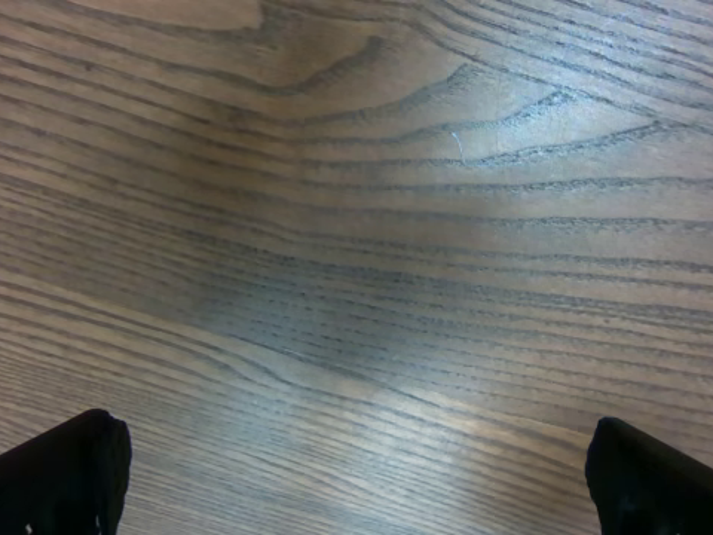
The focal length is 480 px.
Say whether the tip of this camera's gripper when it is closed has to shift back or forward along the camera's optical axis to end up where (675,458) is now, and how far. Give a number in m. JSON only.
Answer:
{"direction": "back", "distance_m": 0.021}

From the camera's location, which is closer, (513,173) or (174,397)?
(513,173)

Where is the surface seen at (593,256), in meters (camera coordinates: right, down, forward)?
(0.084, -0.004, 0.171)

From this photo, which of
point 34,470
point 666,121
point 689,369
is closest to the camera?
point 34,470

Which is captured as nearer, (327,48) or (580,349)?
(327,48)

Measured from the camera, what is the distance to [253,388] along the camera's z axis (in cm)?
20.2

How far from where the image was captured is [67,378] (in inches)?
8.23

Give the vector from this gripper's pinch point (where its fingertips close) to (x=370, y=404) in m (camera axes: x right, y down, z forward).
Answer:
(0.007, 0.023, 0.105)

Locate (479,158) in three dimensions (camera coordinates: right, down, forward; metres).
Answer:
(0.041, -0.037, 0.163)

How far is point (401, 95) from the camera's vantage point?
0.522 ft

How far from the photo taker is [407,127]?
0.16 metres

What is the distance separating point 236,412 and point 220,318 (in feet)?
0.14

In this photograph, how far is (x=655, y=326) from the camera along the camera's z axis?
17.8 cm

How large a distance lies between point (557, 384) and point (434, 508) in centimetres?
8.1

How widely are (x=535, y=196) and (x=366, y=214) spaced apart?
0.06 m

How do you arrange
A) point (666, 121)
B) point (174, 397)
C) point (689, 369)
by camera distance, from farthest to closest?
point (174, 397), point (689, 369), point (666, 121)

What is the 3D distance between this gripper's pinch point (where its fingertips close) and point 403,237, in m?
0.09

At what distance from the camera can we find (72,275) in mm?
192

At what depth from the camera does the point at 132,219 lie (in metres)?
0.18

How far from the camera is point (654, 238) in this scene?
0.549 feet

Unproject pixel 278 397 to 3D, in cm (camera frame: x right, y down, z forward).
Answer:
(-3.3, 5.5, 20.3)

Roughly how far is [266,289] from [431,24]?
109 millimetres

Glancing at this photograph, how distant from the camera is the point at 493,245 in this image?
173 millimetres

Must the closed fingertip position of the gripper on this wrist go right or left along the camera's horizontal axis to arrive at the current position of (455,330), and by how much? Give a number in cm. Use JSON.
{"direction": "right", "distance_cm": 3.9}

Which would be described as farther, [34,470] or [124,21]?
[124,21]

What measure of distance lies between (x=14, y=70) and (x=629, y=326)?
0.24 meters

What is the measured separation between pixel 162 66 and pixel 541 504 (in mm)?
231
